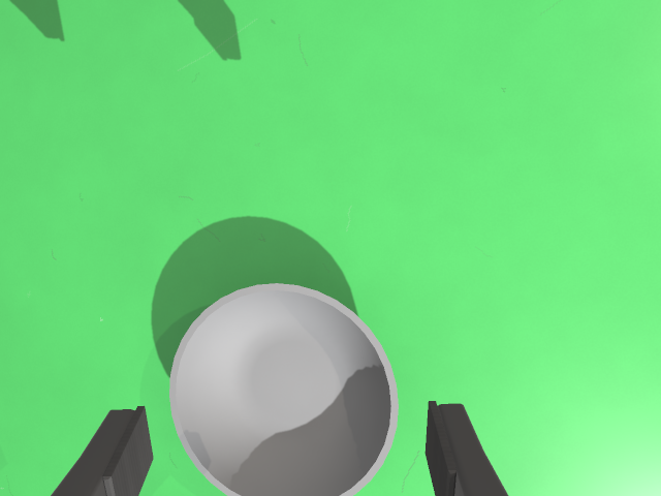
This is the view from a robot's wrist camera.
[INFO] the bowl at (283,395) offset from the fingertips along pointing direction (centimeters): 11
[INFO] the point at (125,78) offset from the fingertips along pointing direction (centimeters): 17
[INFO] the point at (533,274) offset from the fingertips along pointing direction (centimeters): 11
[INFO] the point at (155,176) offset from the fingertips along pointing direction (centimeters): 16
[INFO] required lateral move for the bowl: left
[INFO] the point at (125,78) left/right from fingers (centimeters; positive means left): 9
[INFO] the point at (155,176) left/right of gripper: left
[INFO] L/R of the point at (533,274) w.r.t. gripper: right
